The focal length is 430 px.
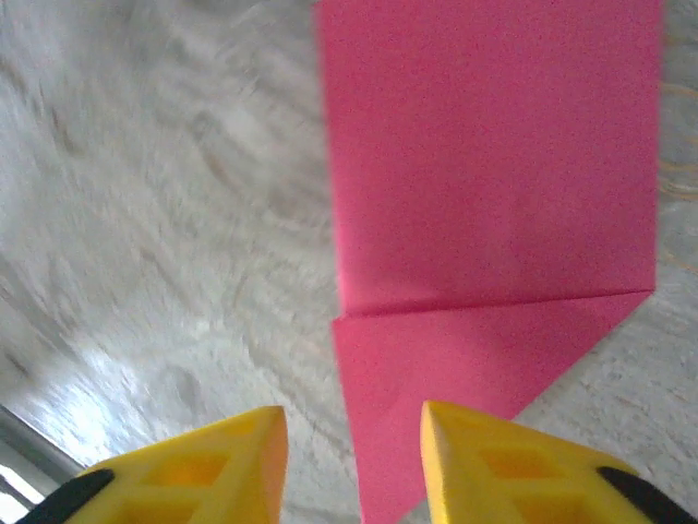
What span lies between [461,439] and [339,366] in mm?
93

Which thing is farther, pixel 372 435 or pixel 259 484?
pixel 372 435

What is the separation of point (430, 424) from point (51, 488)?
27.2 centimetres

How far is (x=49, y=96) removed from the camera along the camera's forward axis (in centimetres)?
21.5

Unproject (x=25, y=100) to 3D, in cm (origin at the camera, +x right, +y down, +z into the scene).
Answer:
(-17.1, -8.5, 22.2)

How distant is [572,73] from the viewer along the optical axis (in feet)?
0.404

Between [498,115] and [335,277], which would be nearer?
[498,115]

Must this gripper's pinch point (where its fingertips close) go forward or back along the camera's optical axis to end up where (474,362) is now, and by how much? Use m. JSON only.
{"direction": "forward", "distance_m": 0.049}

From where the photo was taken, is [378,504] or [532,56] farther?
[378,504]

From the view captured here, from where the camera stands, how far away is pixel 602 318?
0.126 metres

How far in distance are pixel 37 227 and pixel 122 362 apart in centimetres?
9.1

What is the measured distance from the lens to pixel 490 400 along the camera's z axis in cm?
14.2

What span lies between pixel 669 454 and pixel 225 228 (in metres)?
0.171

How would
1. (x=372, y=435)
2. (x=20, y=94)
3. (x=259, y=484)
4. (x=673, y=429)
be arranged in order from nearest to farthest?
(x=259, y=484) < (x=673, y=429) < (x=372, y=435) < (x=20, y=94)

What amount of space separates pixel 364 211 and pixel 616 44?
3.49 inches

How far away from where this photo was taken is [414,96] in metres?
0.142

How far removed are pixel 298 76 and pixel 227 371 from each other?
0.411ft

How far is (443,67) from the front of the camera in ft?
0.451

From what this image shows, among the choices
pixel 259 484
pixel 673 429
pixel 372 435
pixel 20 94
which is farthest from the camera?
pixel 20 94

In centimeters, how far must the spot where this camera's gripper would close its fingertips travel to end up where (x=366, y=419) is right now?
7.0

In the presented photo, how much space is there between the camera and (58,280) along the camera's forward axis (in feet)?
0.744

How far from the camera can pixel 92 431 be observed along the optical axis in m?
0.229

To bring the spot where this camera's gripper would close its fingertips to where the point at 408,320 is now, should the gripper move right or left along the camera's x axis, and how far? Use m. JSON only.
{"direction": "right", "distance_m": 0.019}

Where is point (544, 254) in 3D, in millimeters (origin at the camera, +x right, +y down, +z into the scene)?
(60, -2, 131)

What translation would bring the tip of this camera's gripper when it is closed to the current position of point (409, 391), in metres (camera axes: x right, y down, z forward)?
(0.020, 0.011, 0.059)

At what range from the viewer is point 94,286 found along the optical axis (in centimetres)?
21.6

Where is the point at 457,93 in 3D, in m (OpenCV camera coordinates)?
(0.034, -0.054, 0.136)
